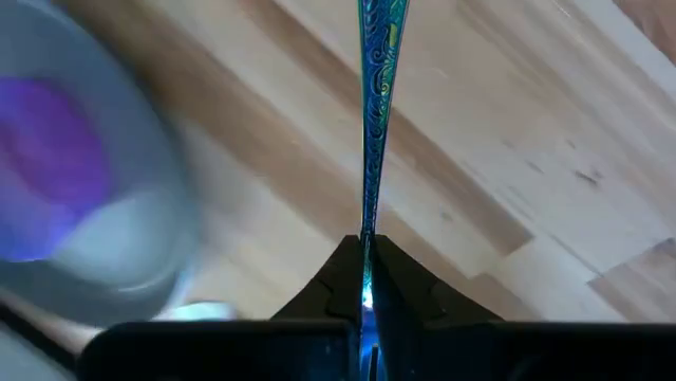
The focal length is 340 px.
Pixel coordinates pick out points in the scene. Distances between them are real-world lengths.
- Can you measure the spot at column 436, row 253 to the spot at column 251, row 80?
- 145 millimetres
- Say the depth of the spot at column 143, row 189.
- 238 millimetres
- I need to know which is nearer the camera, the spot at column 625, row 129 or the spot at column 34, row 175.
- the spot at column 625, row 129
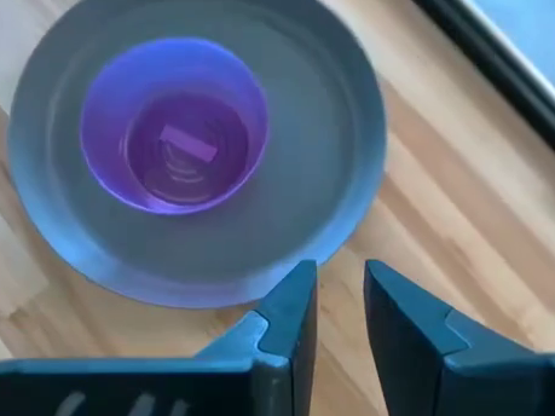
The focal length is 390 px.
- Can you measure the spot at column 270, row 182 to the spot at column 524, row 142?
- 214 millimetres
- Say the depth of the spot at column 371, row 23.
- 335 millimetres
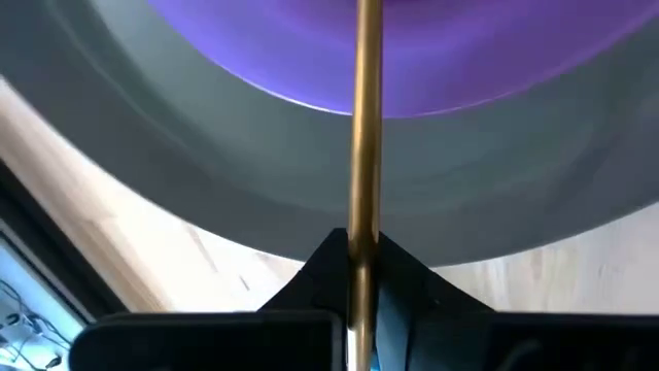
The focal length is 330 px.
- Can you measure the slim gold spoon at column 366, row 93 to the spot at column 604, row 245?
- 124 millimetres
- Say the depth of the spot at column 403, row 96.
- 117 millimetres
